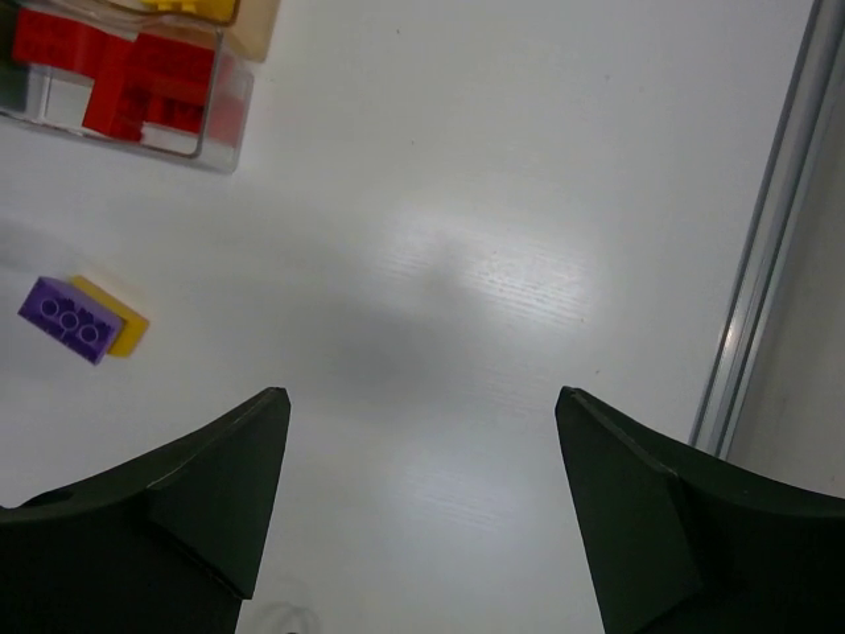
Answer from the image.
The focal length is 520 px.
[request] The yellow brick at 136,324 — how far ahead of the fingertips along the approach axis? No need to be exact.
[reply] Roughly 17 centimeters
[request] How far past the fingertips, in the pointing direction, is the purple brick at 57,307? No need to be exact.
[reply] Roughly 16 centimeters
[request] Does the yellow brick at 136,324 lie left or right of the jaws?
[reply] Left
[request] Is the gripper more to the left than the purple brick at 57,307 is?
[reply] No
